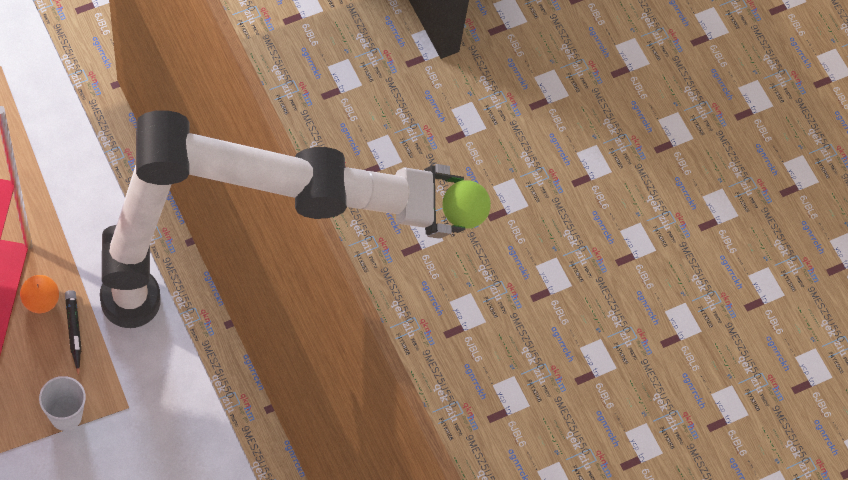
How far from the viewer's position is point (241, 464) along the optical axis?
3386mm

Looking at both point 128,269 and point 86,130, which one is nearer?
point 128,269

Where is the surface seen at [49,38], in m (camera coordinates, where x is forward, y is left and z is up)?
(3.673, 0.637, 0.343)

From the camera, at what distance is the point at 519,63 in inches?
186.71

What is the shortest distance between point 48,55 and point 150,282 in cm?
47.1

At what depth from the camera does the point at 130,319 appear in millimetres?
3436

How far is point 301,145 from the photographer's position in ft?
15.146

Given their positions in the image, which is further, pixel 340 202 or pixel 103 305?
pixel 103 305

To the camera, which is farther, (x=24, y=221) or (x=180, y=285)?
(x=180, y=285)

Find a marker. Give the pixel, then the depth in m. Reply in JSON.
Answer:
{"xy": [73, 327], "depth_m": 3.439}

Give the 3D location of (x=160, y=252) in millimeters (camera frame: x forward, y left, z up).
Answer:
(4487, 547, -26)

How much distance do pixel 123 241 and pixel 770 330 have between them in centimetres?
176.2

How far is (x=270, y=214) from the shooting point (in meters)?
3.624

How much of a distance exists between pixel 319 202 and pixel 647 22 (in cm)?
191.8

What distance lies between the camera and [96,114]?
181.43 inches

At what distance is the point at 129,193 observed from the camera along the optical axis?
3109 millimetres

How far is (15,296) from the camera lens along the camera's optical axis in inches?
136.61

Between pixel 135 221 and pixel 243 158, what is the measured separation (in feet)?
0.764
